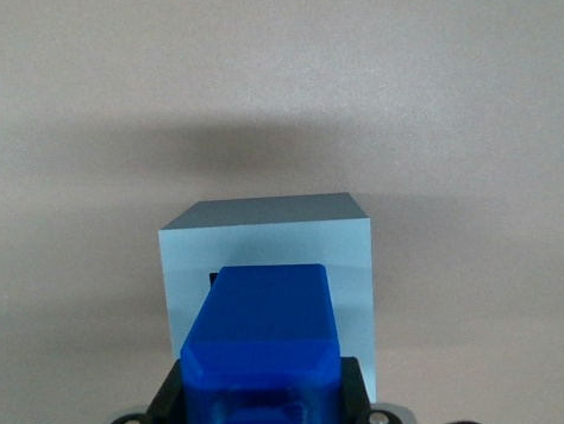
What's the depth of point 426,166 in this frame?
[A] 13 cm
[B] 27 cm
[B]
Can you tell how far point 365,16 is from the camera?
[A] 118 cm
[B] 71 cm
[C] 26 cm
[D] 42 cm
[C]
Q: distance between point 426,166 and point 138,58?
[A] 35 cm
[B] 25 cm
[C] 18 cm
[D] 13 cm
[C]
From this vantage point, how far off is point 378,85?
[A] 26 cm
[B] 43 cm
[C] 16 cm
[A]
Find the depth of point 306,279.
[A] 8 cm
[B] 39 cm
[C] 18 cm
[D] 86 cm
[C]
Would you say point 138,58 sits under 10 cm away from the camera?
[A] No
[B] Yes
[A]
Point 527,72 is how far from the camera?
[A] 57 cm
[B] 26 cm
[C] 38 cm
[B]
